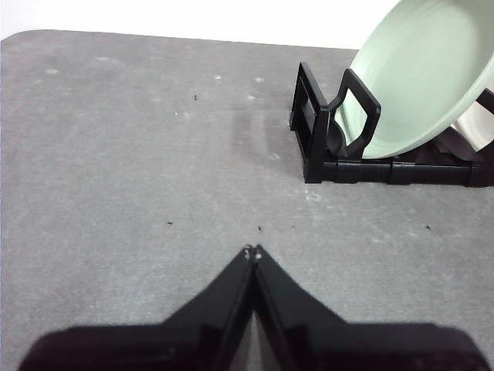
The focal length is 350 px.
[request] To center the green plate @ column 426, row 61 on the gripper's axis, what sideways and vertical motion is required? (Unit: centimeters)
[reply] The sideways and vertical offset from the gripper's axis to the green plate @ column 426, row 61 is 16.9 cm right and 6.5 cm up.
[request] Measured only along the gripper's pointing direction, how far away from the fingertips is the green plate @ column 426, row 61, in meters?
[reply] Approximately 0.249 m.
